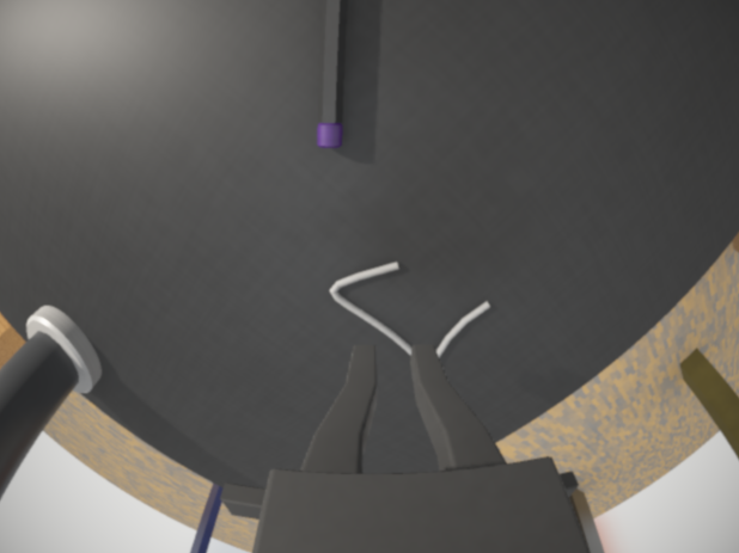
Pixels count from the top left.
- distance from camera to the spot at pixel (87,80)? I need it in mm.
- Looking through the camera, the spot at pixel (87,80) is about 122 millimeters away.
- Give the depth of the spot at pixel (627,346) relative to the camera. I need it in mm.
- Relative to the camera, the spot at pixel (627,346) sits at a depth of 200 millimeters.
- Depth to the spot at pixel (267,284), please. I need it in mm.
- In camera coordinates, the spot at pixel (267,284) has a depth of 182 millimeters.
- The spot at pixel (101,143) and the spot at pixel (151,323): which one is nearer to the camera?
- Comparing the spot at pixel (101,143) with the spot at pixel (151,323), the nearer to the camera is the spot at pixel (101,143).
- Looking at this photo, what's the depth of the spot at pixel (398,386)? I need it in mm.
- The spot at pixel (398,386) is at a depth of 216 millimeters.
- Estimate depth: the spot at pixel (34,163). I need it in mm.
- In camera coordinates, the spot at pixel (34,163) has a depth of 143 millimeters.
